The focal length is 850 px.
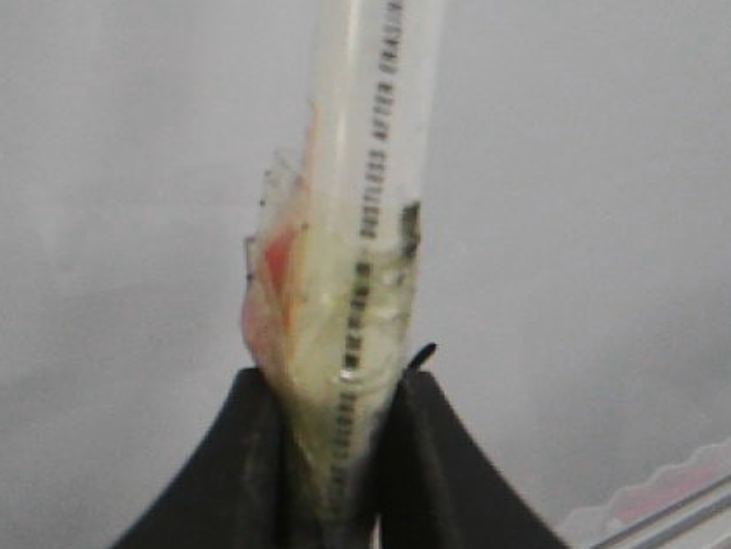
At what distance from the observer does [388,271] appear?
9.7 cm

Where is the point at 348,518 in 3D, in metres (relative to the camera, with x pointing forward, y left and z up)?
(0.107, 0.002, -0.029)

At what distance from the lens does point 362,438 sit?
0.339ft

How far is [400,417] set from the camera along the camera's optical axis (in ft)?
0.34

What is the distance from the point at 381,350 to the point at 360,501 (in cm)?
2.0

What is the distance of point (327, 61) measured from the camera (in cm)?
9.1

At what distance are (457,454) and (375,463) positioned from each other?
1.6 cm

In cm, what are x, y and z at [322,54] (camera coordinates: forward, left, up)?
(9.2, 0.5, 2.4)

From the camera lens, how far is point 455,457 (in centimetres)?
9.3

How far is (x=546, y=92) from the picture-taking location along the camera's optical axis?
0.25 m

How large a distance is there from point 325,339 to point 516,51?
164 mm

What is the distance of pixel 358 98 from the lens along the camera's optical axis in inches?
3.53

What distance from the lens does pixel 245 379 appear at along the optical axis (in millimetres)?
110

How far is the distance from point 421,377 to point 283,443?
0.072 feet

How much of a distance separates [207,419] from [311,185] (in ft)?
0.59

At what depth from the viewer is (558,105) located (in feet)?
0.85

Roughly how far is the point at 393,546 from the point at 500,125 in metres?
0.17

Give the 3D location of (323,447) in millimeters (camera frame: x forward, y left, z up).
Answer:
(103, 5, -20)
